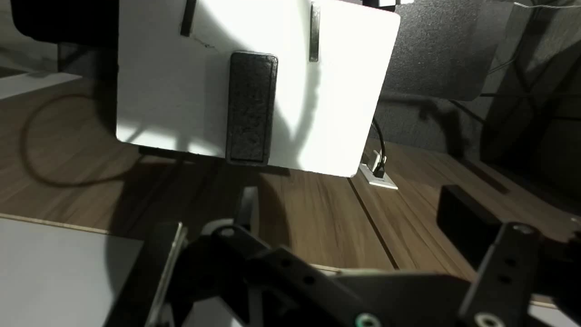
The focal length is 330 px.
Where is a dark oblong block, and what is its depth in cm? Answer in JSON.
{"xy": [251, 109], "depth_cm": 37.9}
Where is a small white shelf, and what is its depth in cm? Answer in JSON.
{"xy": [172, 91], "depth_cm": 38.4}
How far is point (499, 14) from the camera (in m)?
0.42
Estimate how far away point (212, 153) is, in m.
0.41
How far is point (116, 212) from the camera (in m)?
0.51
